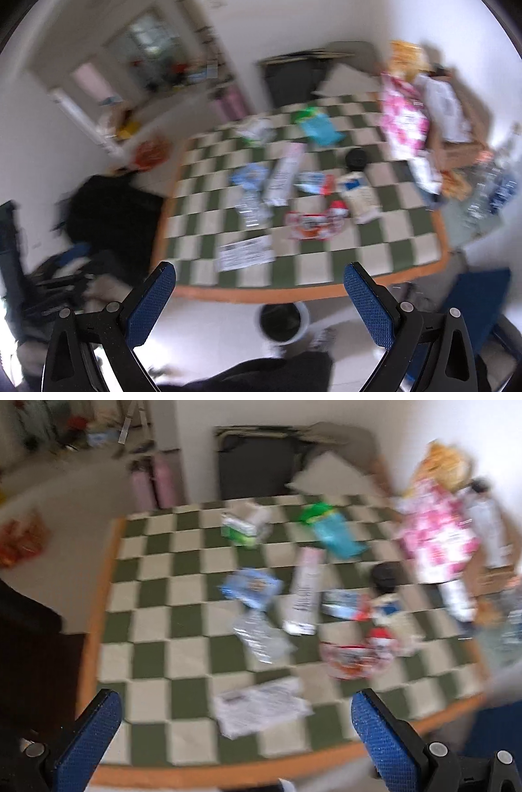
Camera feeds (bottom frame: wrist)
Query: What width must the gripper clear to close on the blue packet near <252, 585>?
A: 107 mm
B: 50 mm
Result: A
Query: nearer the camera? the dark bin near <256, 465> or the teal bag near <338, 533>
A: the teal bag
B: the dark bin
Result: A
